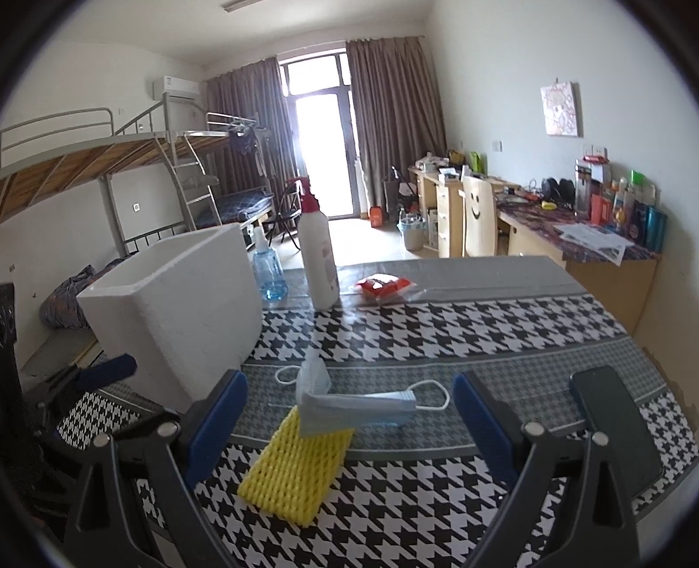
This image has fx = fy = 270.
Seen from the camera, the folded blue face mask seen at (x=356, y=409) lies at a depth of 180 millimeters.
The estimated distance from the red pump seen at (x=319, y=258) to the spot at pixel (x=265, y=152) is 3542 millimeters.
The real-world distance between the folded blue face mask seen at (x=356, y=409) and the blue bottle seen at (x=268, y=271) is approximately 313 millimeters.
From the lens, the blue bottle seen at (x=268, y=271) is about 437 millimeters away.
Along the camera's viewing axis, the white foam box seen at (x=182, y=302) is 210 millimeters out.
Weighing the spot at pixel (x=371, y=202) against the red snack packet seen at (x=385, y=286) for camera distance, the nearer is the red snack packet seen at (x=385, y=286).
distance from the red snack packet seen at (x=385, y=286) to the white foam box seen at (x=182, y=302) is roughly 273 millimeters
